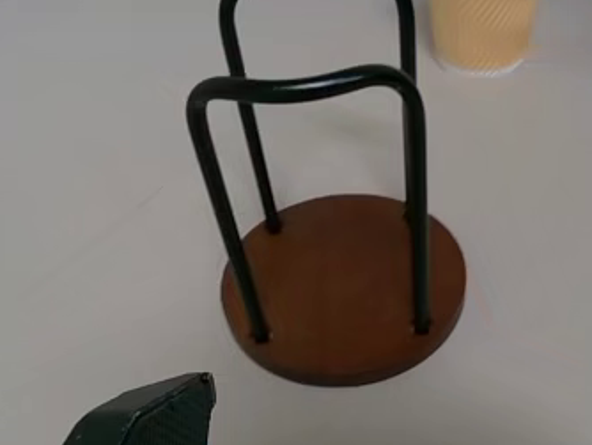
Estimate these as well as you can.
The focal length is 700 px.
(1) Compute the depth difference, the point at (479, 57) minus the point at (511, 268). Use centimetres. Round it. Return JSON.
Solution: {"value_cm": 11}
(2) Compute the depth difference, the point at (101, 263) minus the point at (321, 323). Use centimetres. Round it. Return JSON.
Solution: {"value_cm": 6}
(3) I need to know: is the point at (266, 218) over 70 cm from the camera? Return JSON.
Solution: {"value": false}
